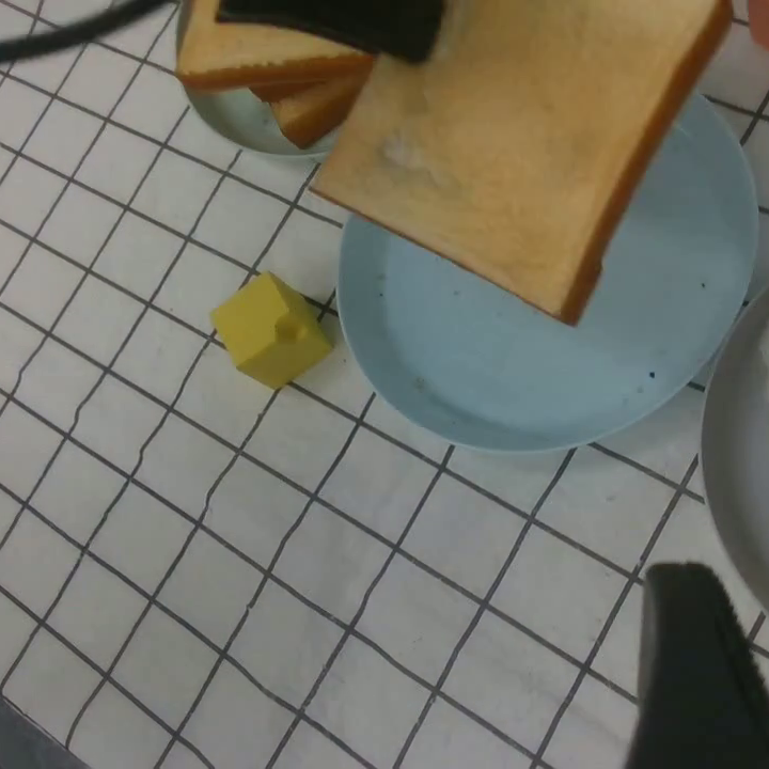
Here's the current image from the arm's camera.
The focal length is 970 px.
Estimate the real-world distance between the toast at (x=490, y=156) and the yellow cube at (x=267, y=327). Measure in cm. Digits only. 15
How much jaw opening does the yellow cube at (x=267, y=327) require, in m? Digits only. 0.04
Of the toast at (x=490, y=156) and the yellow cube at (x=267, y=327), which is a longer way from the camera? yellow cube
